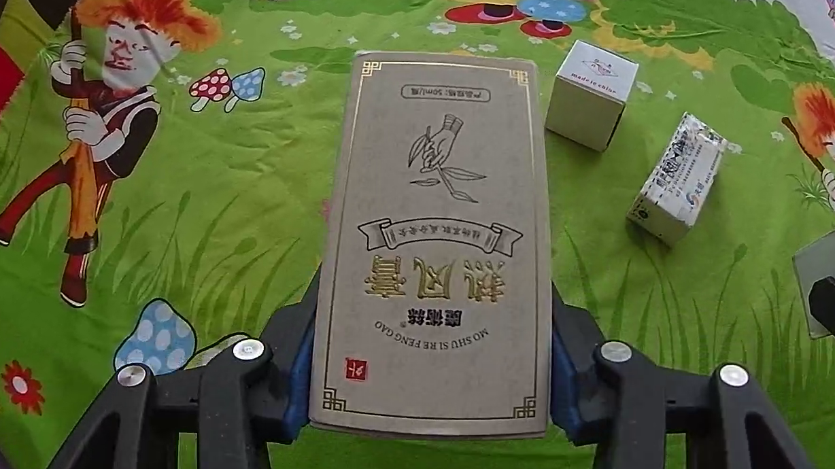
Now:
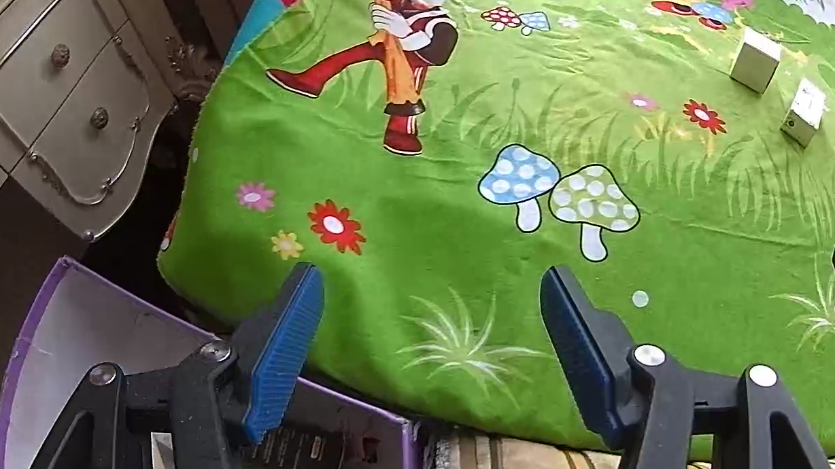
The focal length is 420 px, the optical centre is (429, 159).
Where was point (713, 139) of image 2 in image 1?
hidden
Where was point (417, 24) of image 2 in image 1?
[114, 121]
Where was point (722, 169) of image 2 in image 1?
hidden
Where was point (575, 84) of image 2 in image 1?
[252, 195]
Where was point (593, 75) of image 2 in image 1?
[285, 172]
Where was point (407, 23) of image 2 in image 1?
[104, 122]
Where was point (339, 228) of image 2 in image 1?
[24, 388]
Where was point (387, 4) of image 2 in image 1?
[85, 103]
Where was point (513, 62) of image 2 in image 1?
[193, 164]
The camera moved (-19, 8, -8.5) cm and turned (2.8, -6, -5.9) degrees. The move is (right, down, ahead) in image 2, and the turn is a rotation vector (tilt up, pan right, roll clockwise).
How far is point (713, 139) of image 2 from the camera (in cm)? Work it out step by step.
Same point in image 1: hidden, so can't triangulate
Depth ≈ 27.1 cm
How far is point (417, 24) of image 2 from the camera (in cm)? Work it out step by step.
Same point in image 1: (114, 121)
Lens distortion: too large to triangulate
Depth ≈ 35.2 cm
